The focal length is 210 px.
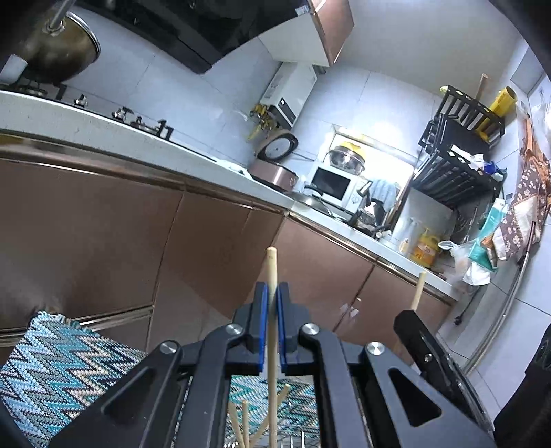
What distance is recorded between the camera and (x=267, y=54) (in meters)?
1.00

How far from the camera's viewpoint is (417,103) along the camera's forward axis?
114.3 centimetres

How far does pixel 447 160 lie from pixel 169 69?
126.8 cm

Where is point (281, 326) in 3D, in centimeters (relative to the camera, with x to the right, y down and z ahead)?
(0.4, 4.1, 8.5)

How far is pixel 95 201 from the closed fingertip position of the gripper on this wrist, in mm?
311

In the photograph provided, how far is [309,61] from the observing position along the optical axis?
3.173 feet

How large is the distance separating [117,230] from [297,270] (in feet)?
2.49

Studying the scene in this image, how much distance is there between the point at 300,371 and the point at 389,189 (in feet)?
4.13

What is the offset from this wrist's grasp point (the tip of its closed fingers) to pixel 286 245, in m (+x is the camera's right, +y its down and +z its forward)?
(0.062, 0.026, 0.823)

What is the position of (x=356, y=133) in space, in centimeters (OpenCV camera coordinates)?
(62.7, -73.4, 137.4)

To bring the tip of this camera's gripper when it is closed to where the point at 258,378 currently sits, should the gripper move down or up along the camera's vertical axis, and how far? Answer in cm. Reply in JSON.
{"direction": "down", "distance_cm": 24.8}

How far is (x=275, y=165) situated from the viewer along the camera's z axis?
129.0 cm

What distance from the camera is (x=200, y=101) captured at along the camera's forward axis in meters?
0.86

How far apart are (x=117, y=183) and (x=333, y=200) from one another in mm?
1291

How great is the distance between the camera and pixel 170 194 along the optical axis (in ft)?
1.24

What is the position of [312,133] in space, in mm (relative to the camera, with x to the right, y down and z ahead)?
(304, -751, 1479)

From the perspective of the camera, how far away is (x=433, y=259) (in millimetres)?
1032

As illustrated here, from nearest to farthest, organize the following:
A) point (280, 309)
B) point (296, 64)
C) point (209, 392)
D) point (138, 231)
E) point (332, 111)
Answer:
point (209, 392), point (280, 309), point (138, 231), point (296, 64), point (332, 111)

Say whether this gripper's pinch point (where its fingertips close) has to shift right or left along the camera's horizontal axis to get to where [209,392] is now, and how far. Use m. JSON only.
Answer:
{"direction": "left", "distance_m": 0.019}

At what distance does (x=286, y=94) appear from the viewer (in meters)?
1.17

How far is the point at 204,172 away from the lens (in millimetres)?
420

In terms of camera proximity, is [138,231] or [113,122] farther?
[138,231]

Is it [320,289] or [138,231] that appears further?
[320,289]

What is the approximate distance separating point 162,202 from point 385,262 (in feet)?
2.67

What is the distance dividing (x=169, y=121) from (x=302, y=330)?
101.8 cm

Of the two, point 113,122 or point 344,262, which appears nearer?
point 113,122

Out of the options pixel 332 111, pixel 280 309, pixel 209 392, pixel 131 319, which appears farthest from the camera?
pixel 332 111
